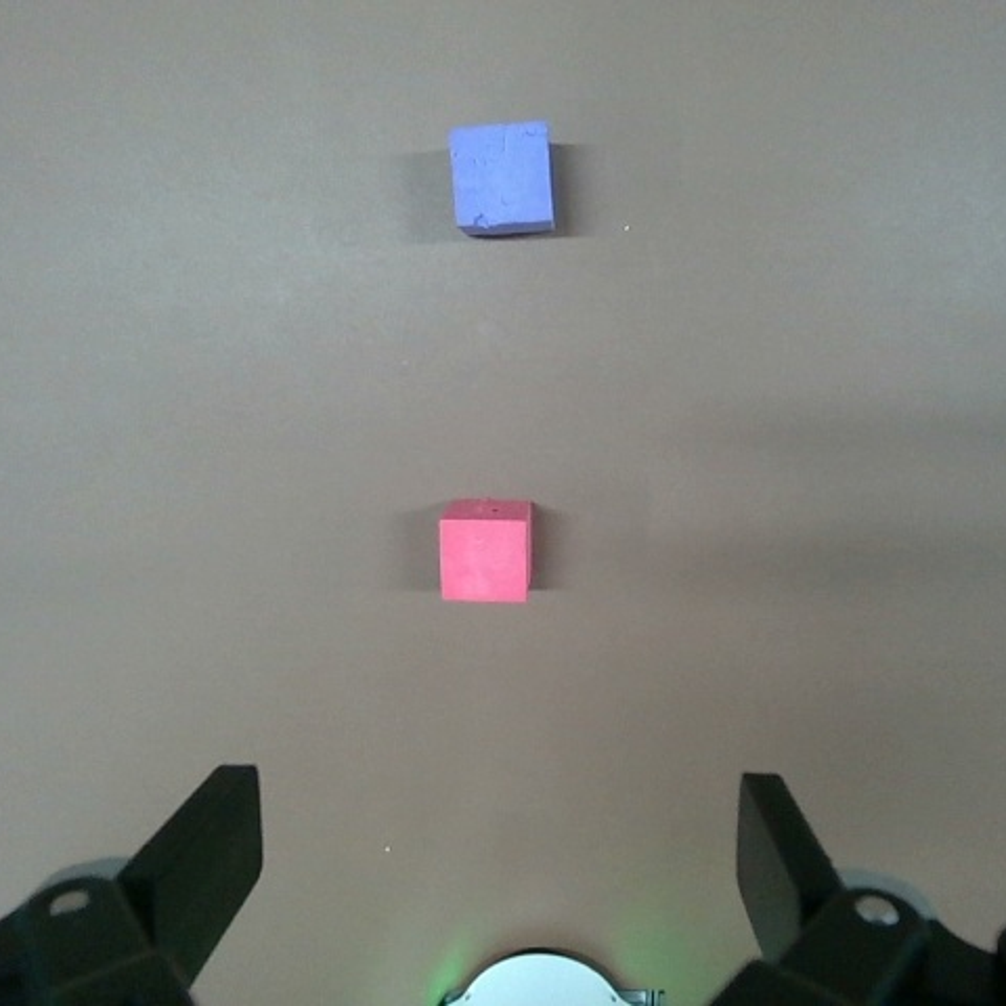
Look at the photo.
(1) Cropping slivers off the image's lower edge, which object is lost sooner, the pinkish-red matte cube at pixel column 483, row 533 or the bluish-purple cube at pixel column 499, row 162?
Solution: the pinkish-red matte cube
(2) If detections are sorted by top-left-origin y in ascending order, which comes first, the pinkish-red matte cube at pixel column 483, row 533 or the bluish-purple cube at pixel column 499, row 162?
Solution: the bluish-purple cube
